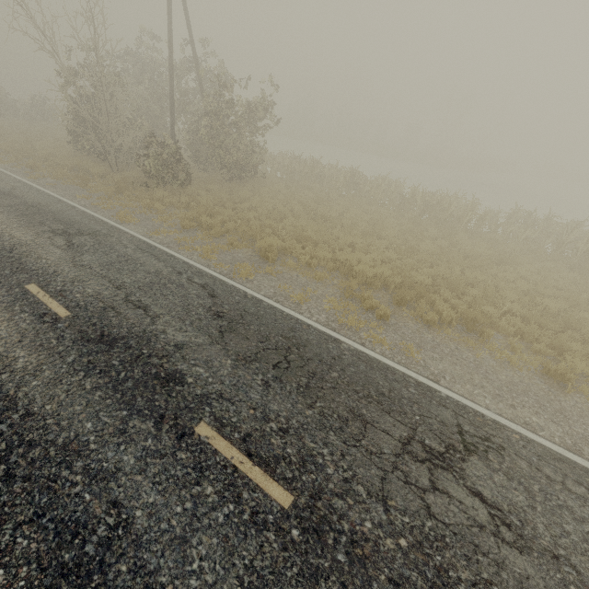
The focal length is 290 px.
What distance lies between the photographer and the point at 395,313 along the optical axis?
8.50 metres

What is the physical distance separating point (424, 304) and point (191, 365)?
6.42m

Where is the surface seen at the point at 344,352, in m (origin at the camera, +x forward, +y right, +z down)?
(6.57, 1.12, 1.28)

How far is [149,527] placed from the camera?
346 centimetres

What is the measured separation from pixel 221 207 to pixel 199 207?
94.6 inches

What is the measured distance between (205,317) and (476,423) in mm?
5875

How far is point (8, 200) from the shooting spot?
11.3 m

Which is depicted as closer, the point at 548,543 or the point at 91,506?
the point at 91,506

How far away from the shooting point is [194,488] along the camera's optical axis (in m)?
3.86

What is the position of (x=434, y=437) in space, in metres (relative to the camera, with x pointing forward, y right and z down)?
(4.98, 2.38, 2.42)

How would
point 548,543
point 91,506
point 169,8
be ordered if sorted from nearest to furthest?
point 91,506 → point 548,543 → point 169,8

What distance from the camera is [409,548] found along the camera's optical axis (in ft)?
11.8

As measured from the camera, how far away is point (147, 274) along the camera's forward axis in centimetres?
812

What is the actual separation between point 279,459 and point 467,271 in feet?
34.8

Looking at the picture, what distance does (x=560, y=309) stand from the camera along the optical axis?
390 inches

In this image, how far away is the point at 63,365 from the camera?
521cm

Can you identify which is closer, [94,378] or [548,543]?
[548,543]

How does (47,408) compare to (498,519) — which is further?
(47,408)

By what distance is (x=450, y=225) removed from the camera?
15.9m

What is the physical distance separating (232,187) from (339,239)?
8.47 m

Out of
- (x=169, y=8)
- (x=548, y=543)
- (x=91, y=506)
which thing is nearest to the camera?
(x=91, y=506)

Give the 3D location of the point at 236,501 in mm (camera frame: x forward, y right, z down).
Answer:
(3789, -740, 2658)
